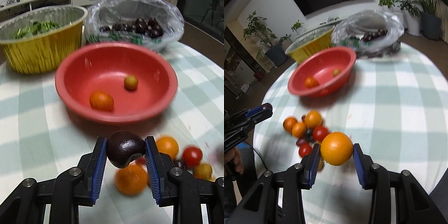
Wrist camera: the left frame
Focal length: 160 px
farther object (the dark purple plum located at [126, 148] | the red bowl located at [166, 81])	red bowl
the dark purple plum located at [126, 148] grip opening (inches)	1.1
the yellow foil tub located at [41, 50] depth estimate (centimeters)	26.9
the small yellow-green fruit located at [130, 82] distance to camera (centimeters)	28.8
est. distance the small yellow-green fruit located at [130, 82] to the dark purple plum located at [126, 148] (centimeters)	19.2
